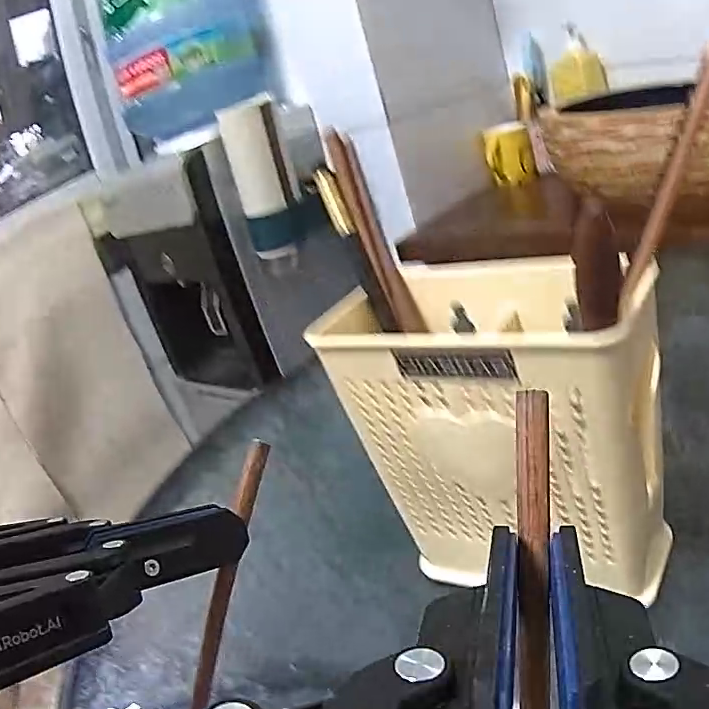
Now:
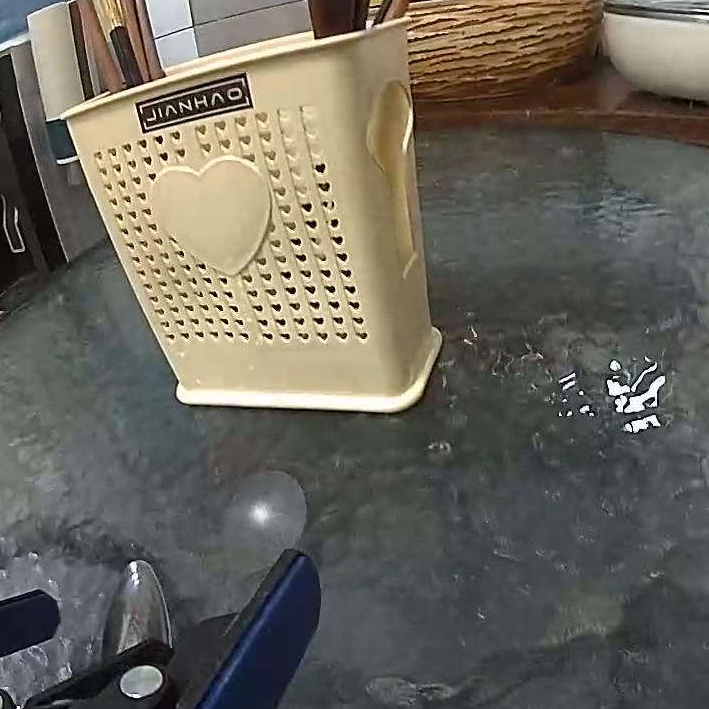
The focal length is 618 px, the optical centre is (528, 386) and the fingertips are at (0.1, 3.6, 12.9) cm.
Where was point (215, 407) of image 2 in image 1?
[462, 587]
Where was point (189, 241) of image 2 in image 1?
[447, 468]
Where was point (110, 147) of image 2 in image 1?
[365, 379]
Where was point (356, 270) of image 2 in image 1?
[610, 513]
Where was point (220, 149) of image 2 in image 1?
[484, 406]
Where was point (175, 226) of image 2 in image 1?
[434, 455]
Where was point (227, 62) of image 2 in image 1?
[493, 342]
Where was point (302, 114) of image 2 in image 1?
[569, 396]
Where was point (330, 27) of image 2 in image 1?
[597, 319]
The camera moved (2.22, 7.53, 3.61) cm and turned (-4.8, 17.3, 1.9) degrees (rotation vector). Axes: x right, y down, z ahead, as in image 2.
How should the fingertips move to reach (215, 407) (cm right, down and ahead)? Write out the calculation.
Match in image 1: (462, 587)
Lens distortion: noticeable, but triangulation still works here
With the camera's turn undone = (462, 587) rotated by (4.8, -17.3, -1.9) degrees = (271, 550)
Parallax in y = 550 - 407 = 143 px
Pixels from centre = 550 - 386 = 164 px
Depth = (focal length * move down - pixels from centre * move ahead) / parallax = (618 * 7.53 - 164 * 3.61) / 143 = (4653.54 - 592.04) / 143 = 4061.5 / 143 = 28.4 cm
Right of the camera: about -15.9 cm
Down from the camera: about 1.0 cm
From the fingertips = (right, down, depth) - fingertips = (-15.9, 1.0, 28.4) - (0.1, 3.6, 12.9) = (-16.0, -2.6, 15.5) cm
If I closed now, would that point be between the fingertips? no
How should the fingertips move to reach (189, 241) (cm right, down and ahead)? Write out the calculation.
Match in image 1: (447, 468)
Lens distortion: too large to triangulate
Depth by eye: about 21.6 cm
Right of the camera: about -13.6 cm
Down from the camera: about -5.8 cm
From the fingertips = (right, down, depth) - fingertips = (-13.6, -5.8, 21.6) - (0.1, 3.6, 12.9) = (-13.7, -9.4, 8.7) cm
If I closed now, would that point be between the fingertips? no
